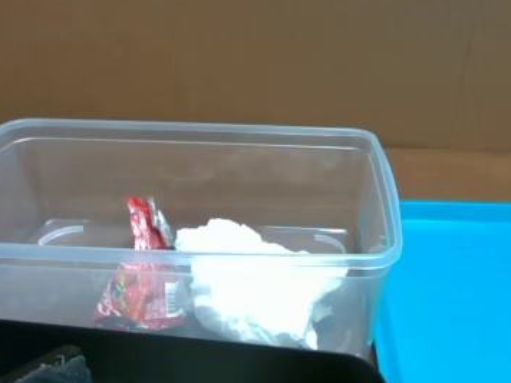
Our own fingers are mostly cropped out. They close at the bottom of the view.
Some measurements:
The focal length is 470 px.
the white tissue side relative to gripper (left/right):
left
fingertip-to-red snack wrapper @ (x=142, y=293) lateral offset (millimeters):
left: 95
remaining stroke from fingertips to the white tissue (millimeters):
139
